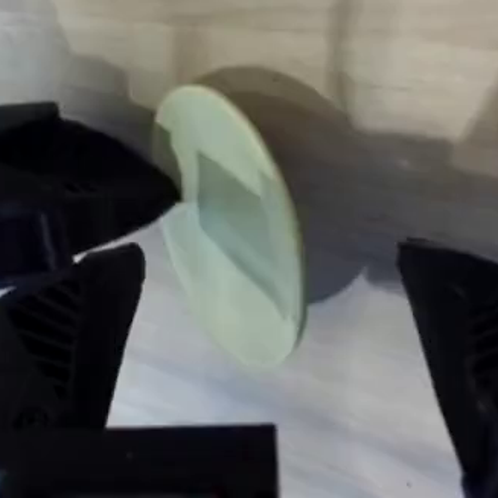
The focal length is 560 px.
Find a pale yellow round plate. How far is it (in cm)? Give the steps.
Location: (232, 230)
Edges: (188, 86), (272, 365)
Size in pixels = sqrt((272 - 188)**2 + (365 - 86)**2) = 291 px
True size ~ 11.2 cm
Distance = focal length * true size / size in pixels = 560 * 11.2 / 291 = 21.6 cm
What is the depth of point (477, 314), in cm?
14.6
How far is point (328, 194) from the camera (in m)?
0.227
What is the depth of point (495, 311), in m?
0.145
